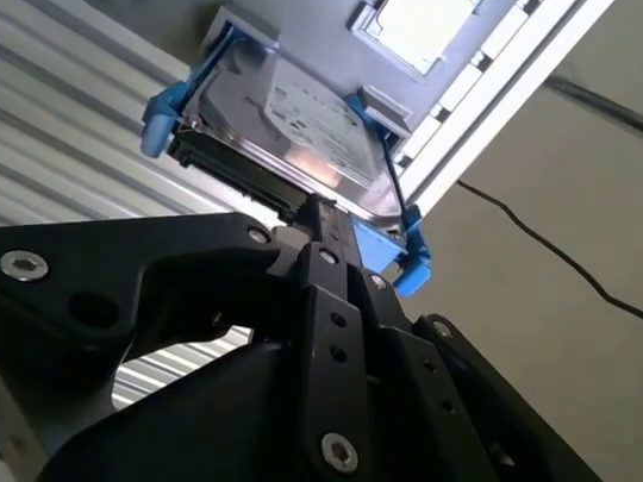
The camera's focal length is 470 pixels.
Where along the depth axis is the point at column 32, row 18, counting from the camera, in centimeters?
Roughly 27 cm.
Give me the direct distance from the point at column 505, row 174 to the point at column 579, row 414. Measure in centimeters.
Just about 115 cm.
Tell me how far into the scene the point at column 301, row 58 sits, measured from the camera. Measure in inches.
11 in from the camera.
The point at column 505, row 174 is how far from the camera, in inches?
I'd say 47 in.
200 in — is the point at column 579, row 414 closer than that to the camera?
Yes
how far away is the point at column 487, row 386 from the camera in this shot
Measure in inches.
It's roughly 4 in from the lens.
